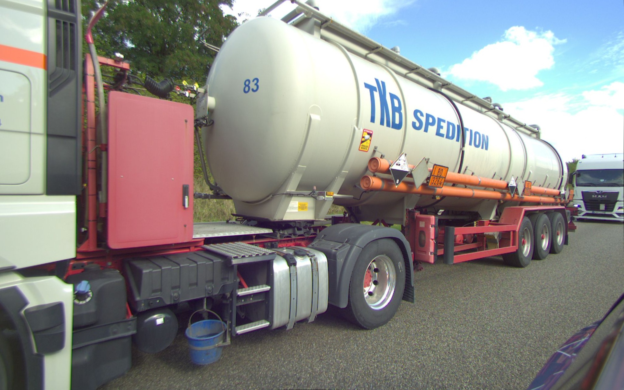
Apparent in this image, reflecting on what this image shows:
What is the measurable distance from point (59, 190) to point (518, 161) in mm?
7762

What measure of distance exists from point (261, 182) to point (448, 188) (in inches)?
115

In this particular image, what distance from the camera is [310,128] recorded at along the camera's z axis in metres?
3.27

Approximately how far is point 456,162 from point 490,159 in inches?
47.5

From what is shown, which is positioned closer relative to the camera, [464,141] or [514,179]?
[464,141]

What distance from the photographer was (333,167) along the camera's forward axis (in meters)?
3.70

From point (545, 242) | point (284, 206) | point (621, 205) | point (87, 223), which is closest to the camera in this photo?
point (87, 223)

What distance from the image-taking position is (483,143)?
18.7ft

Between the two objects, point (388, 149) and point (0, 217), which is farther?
point (388, 149)

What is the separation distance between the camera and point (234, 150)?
352 cm

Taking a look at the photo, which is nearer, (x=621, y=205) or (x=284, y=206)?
(x=284, y=206)

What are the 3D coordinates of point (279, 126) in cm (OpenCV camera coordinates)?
(-28, -61, 317)

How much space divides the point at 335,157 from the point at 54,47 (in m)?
2.54

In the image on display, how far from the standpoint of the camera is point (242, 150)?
11.3 feet

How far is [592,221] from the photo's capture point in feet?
59.5

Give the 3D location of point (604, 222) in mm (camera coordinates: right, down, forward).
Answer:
(16102, 1617, 17487)

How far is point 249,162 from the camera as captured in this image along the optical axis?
3.45 m

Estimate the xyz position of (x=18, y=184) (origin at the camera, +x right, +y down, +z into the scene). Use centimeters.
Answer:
(-152, -4, 169)

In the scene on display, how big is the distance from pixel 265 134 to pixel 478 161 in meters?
4.22

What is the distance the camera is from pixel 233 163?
3630mm

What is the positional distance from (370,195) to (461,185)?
2149mm

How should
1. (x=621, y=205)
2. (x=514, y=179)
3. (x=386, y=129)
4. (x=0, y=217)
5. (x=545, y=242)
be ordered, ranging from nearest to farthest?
(x=0, y=217) → (x=386, y=129) → (x=514, y=179) → (x=545, y=242) → (x=621, y=205)

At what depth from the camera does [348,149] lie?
12.1 feet
